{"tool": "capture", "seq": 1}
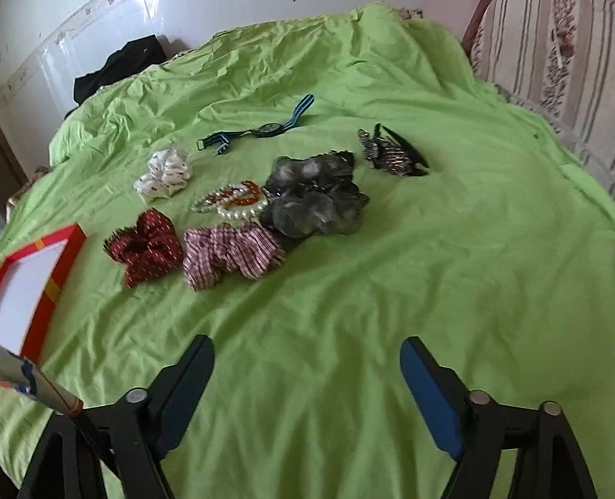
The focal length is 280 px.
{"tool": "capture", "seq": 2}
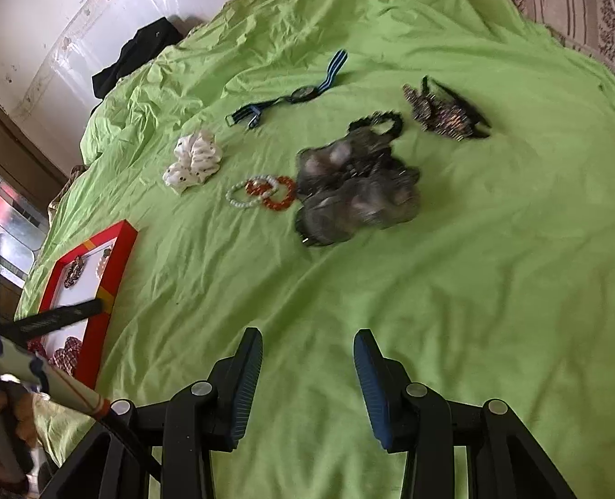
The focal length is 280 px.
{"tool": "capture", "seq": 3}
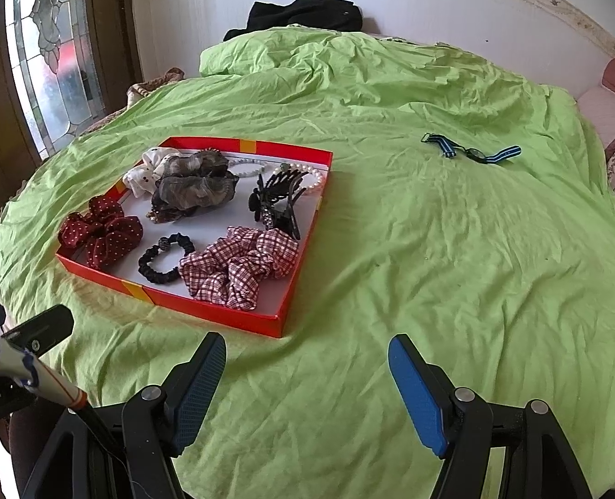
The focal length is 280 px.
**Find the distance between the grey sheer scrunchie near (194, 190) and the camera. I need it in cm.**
About 24.9 cm

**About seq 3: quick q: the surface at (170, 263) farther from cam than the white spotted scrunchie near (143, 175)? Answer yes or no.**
No

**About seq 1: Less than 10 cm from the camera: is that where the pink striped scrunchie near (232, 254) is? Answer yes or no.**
No

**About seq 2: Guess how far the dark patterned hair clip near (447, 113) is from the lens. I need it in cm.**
About 20.9 cm

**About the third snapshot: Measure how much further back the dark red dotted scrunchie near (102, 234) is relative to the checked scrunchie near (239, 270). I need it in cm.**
About 3.4 cm

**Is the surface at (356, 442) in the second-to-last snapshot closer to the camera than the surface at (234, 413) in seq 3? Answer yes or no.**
Yes

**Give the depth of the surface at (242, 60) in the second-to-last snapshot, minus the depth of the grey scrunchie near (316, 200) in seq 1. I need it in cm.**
20.6 cm

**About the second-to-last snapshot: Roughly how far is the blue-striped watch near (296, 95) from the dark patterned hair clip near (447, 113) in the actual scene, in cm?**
About 25.2 cm

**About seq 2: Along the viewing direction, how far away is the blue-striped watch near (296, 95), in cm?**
About 38.4 cm

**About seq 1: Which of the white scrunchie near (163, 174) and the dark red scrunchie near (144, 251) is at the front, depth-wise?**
The dark red scrunchie

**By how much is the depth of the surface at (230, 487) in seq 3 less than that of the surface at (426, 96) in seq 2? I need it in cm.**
9.1 cm

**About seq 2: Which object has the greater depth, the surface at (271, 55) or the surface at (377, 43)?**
The surface at (271, 55)

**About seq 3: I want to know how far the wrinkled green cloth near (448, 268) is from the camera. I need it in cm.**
About 26.4 cm

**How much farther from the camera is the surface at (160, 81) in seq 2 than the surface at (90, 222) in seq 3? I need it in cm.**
23.7 cm

